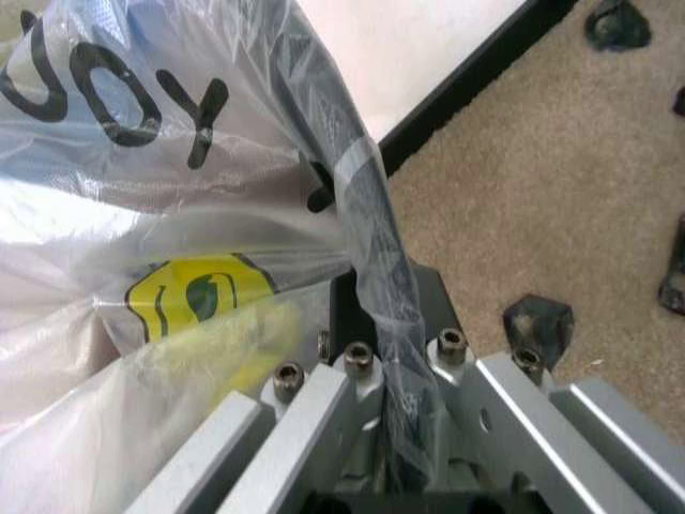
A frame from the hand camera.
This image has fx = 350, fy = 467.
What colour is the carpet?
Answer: Beige-brown
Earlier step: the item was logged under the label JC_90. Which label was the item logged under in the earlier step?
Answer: The item was logged under the label JC_90.
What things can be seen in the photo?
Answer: A clear plastic bag with printing on it, metal gripper fingers, several small dark objects, a carpet and a white surface with a black edge.
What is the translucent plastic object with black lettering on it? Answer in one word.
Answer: Bag
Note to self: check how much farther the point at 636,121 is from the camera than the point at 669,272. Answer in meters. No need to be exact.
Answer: Behind the point at 669,272, at a greater camera distance, sits the point at 636,121, by 0.06 m.
